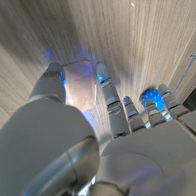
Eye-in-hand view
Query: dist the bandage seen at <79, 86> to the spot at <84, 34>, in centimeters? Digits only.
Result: 7.1
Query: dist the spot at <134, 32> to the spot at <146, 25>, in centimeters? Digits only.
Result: 2.0
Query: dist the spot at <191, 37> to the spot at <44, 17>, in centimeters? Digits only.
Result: 28.5
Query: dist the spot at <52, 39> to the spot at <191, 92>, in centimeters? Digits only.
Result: 87.1
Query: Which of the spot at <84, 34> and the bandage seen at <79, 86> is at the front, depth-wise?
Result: spot at <84, 34>
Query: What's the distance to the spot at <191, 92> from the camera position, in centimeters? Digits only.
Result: 69.5
